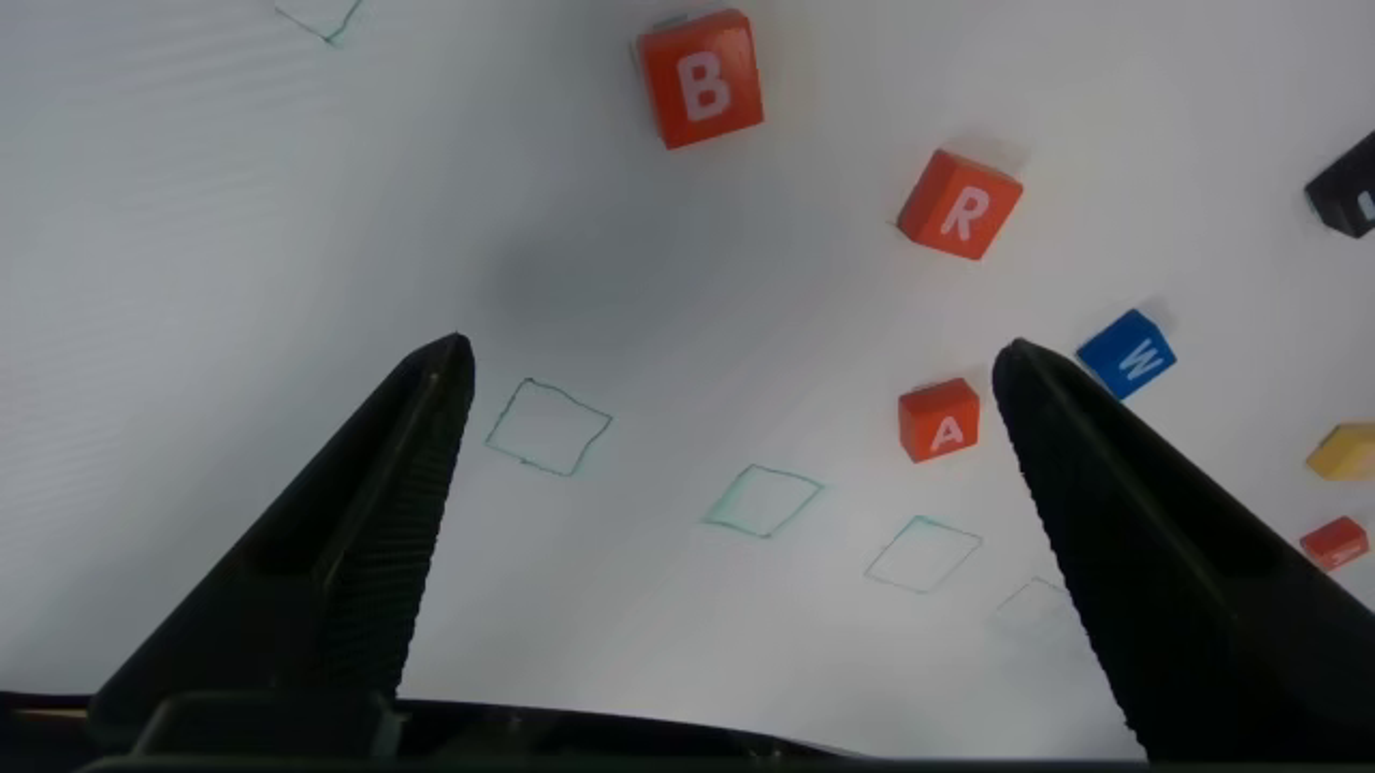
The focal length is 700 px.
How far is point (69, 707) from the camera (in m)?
0.316
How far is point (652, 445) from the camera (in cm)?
29.3
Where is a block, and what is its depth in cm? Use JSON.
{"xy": [961, 200], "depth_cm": 23.2}
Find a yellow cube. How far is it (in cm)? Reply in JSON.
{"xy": [1343, 458], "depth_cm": 38.3}
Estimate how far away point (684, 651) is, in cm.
39.2
